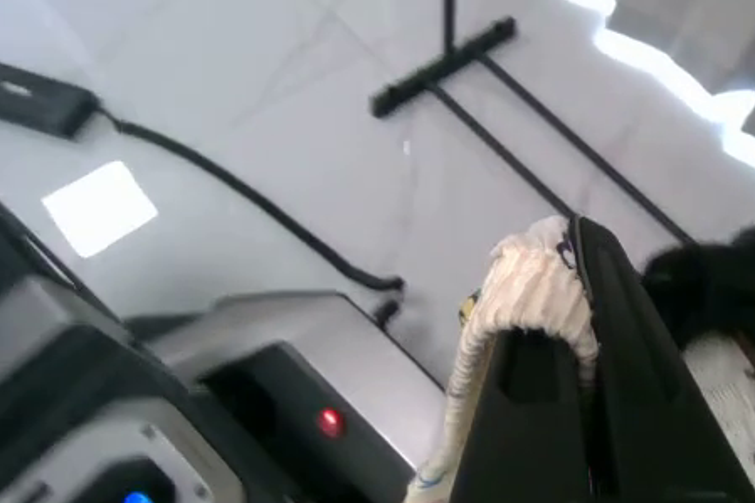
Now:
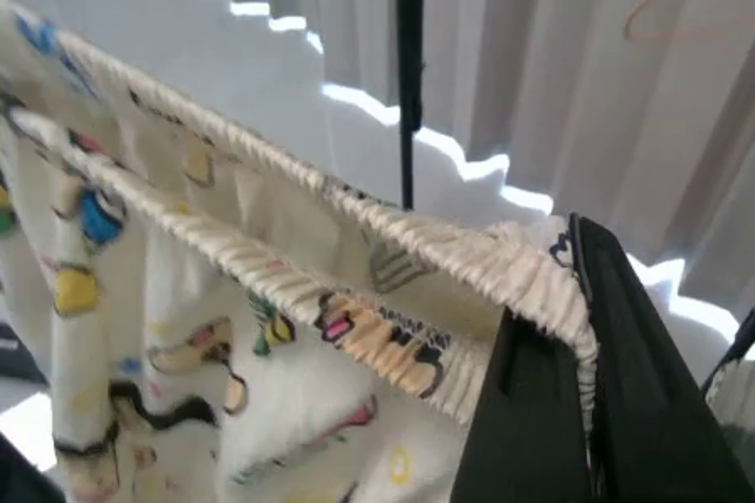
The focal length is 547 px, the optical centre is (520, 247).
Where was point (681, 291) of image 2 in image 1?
[745, 127]
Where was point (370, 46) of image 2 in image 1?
out of view
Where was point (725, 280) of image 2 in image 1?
out of view
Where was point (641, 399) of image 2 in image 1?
on the gripper
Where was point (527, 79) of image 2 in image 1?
out of view
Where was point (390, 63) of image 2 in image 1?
out of view
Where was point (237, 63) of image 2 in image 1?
out of view
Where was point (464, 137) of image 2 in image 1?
out of view
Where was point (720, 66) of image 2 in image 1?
out of view
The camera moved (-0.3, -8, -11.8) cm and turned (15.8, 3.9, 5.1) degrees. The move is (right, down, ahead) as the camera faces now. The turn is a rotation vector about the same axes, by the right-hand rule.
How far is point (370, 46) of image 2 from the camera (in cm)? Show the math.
In image 1: out of view, so can't triangulate
Depth by eye ≈ 172.2 cm
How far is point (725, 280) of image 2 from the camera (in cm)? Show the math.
In image 1: out of view, so can't triangulate
Depth by eye ≈ 135.6 cm
